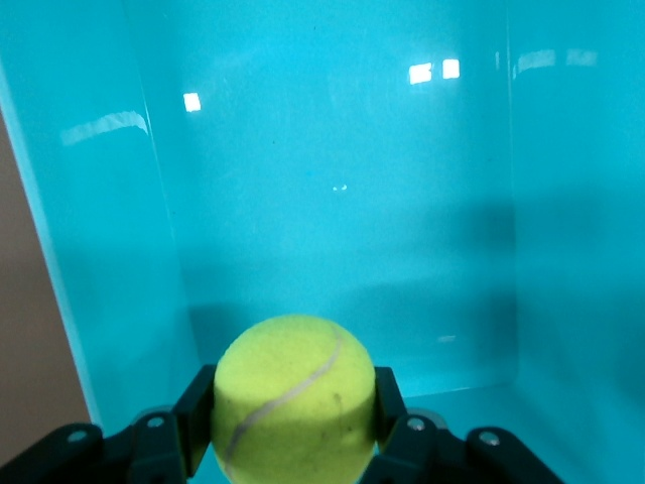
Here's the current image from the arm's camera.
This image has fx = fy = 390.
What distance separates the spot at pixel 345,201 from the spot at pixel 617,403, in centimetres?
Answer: 17.4
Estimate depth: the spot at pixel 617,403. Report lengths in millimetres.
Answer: 179
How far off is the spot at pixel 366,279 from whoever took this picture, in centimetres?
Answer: 26.1
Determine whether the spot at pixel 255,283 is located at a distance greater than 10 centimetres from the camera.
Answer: Yes.
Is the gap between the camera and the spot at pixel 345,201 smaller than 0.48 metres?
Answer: Yes.
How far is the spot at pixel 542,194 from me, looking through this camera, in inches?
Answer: 8.4
